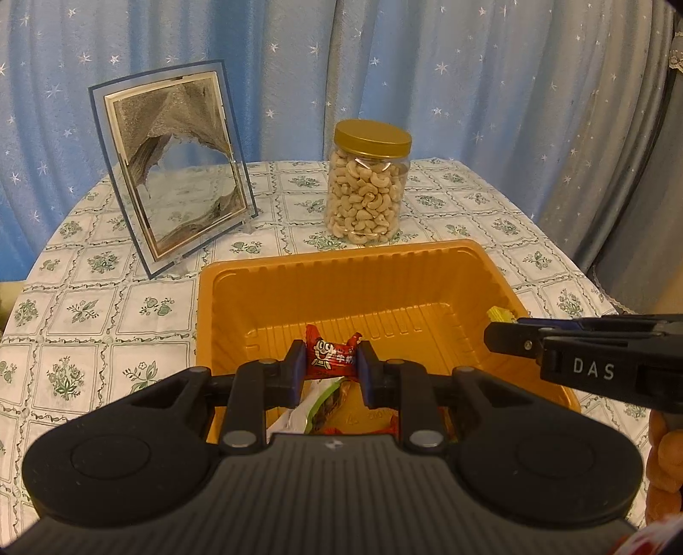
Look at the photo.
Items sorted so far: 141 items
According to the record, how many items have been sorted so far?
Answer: 141 items
Report the depth value at the red candy at (331, 357). (Unit: cm) A rough figure will do.
Answer: approx. 14cm
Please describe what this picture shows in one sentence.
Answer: A black gripper holds a small red wrapped item over an orange plastic tray on a table with a patterned tablecloth, with a jar of nuts and a framed panel behind it and blue star-patterned curtains in the background.
Estimate how far from the lens the orange tray at (342, 273) is. (Unit: cm) A rough figure will do.
Answer: approx. 28cm
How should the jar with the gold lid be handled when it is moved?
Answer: It should be grasped firmly around its body and kept upright, rather than lifted by the lid alone.
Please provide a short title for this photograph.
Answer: Gripper at Work Above a Tabletop
